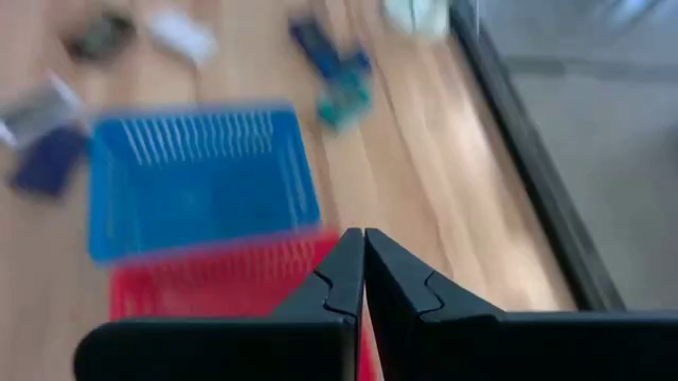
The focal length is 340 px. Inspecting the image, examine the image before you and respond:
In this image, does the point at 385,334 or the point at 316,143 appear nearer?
the point at 385,334

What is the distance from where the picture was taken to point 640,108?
204.9 centimetres

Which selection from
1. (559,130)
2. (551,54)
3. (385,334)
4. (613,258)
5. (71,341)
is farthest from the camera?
(551,54)

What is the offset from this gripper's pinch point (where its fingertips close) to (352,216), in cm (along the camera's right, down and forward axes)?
(0.3, 0.7, 23.0)

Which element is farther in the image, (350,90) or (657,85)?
(657,85)

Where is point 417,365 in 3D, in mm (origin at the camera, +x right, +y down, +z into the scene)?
(14, 31, 60)

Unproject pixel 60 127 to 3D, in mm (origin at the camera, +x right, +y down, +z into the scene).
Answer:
(-233, -53, 288)

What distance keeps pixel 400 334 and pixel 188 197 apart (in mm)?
278

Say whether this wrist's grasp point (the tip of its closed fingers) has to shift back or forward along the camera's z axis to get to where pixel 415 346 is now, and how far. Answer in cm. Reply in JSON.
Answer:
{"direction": "back", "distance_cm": 4.8}

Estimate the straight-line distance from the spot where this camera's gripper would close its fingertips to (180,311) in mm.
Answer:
218

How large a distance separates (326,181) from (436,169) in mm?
129

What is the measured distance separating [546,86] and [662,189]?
2.643ft

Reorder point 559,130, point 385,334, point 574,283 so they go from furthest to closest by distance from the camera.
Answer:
point 559,130 → point 574,283 → point 385,334

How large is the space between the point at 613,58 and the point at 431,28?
246.4 cm

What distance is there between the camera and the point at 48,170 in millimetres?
271

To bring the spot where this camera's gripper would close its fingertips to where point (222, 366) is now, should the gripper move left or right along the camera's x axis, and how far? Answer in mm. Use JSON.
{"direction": "left", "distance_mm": 23}

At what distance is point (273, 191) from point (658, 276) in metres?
1.993

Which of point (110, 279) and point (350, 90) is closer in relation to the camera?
point (110, 279)

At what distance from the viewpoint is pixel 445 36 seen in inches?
19.45

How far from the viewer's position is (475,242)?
36.1 centimetres

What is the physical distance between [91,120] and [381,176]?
28.3 cm

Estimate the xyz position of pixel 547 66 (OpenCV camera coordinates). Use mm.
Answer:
(1228, -729, 2011)

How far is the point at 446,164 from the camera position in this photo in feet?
1.297

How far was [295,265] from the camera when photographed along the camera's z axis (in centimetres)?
28.0

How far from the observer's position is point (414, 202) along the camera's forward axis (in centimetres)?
36.3

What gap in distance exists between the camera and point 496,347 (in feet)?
0.121

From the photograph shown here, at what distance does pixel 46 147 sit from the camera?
27.9cm
